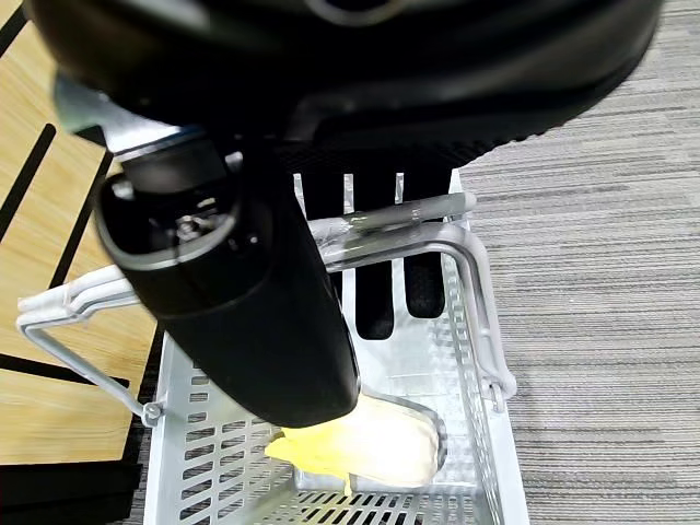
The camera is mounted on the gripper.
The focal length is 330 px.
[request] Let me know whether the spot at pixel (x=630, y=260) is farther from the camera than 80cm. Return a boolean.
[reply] false
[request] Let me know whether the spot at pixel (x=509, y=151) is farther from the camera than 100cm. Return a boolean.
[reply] false
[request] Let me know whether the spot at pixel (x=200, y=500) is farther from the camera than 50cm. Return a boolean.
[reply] false
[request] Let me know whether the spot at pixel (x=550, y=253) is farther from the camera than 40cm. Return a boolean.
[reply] true
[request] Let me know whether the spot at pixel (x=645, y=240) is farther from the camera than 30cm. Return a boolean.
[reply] true
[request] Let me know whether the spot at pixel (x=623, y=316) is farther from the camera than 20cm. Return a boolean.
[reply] true
